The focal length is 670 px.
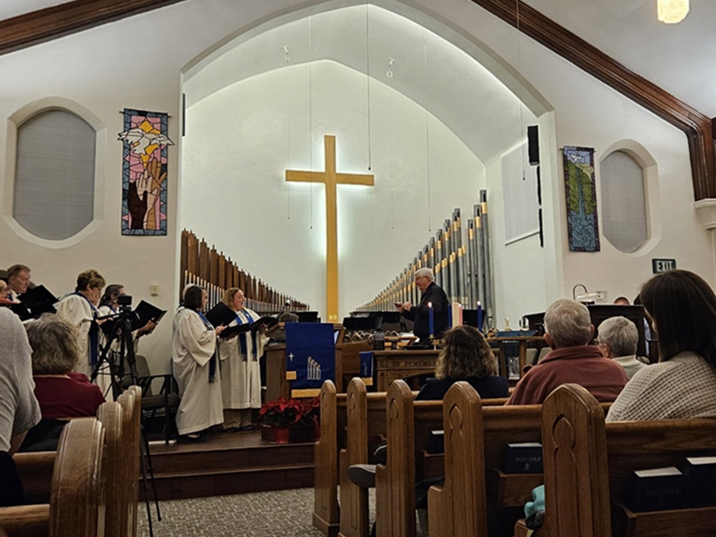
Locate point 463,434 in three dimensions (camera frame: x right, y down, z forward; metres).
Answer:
(0.33, 0.51, 2.08)

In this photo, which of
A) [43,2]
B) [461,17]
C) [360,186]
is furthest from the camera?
[360,186]

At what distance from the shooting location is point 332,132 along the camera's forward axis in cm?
1056

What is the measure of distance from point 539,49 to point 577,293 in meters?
3.14

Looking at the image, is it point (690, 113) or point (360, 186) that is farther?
point (360, 186)

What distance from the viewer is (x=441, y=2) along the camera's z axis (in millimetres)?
8293

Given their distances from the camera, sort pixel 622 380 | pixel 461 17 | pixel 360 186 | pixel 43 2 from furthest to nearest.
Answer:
pixel 360 186
pixel 461 17
pixel 43 2
pixel 622 380

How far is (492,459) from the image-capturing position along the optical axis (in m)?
2.10

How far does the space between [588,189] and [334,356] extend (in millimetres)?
4651

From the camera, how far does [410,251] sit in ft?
35.2

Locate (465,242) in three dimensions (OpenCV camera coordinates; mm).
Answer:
(1654, -394, 10329)

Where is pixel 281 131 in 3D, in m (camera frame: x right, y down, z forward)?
(-1.18, -2.09, 10.30)

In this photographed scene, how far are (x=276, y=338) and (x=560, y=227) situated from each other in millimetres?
3994

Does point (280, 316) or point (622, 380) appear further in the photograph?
point (280, 316)

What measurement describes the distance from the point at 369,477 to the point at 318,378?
2.47 metres

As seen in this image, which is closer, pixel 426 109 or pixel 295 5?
pixel 295 5

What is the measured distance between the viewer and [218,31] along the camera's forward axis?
24.5 ft

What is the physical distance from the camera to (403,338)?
6.36 meters

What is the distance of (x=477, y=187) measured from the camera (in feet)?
36.2

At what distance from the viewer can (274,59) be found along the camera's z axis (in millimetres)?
9917

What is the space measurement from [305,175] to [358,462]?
7287mm

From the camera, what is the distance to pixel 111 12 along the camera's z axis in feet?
22.9

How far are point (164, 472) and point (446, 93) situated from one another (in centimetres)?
731
